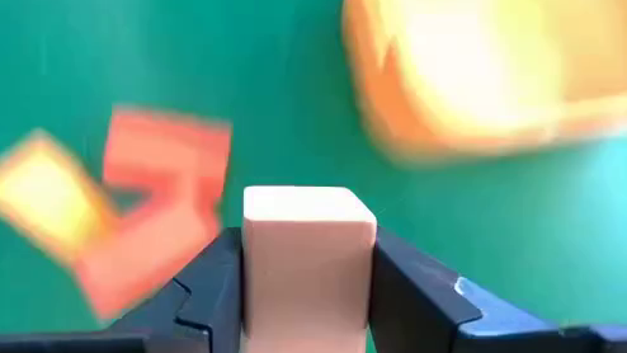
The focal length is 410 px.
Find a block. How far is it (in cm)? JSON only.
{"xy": [43, 194], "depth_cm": 20.3}
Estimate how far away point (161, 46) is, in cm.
23.9
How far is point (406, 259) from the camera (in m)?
0.085
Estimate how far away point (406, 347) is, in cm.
7.9
